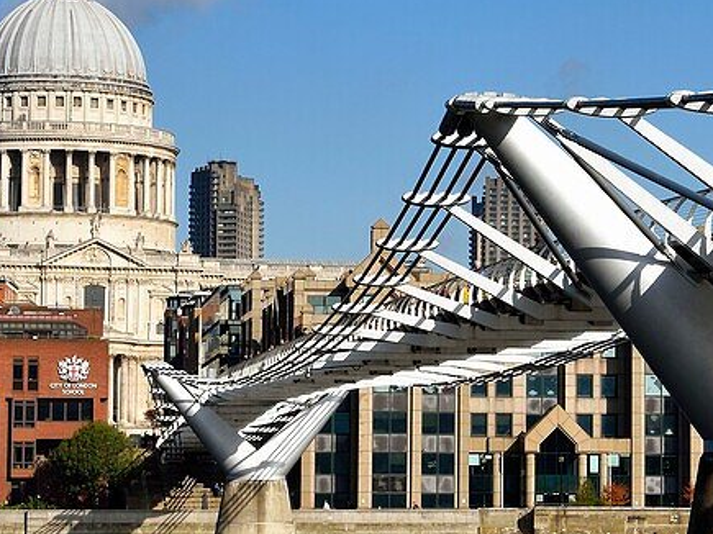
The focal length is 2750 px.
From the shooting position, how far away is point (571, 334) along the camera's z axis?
170ft

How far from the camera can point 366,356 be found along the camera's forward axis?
62622mm

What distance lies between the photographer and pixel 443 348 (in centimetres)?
5635

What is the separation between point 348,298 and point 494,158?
31.8 metres

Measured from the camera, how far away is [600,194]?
33.6 meters

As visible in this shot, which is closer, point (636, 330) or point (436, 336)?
point (636, 330)

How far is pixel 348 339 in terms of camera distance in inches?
2531

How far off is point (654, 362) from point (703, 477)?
168 cm

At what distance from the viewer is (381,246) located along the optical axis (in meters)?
54.4

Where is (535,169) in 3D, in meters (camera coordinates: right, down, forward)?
(2.22, -1.21, 34.03)

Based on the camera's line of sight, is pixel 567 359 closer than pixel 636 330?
No

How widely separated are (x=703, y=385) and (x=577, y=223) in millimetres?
2519

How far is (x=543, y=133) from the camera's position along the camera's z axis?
112 ft

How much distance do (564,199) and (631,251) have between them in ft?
3.74

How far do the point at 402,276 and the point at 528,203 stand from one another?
78.8 feet

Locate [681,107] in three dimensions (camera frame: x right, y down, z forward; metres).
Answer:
(3.45, -1.70, 29.04)

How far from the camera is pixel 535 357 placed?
6115 cm

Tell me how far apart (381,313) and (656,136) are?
99.9 feet

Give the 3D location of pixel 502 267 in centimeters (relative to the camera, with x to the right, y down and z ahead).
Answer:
(291, 2, 5483)

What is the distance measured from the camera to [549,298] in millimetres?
46539
